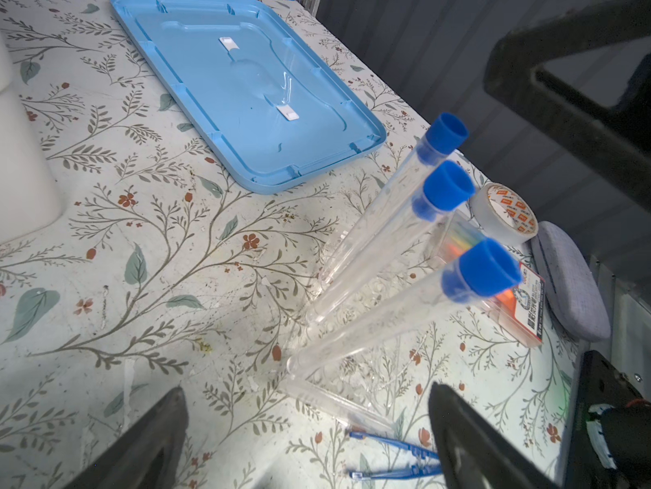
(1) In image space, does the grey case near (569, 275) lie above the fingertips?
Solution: Yes
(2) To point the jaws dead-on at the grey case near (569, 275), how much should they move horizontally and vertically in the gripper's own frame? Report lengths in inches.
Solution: Right 12.6 inches, then down 3.7 inches
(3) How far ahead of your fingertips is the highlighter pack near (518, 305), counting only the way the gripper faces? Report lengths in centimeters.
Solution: 17.8 centimeters
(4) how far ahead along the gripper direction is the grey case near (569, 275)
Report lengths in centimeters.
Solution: 21.7 centimeters
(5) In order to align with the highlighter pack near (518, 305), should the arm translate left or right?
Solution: Right
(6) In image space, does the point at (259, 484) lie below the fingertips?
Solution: Yes
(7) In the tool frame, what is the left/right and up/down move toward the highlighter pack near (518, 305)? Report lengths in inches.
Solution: Right 9.2 inches, then down 4.1 inches
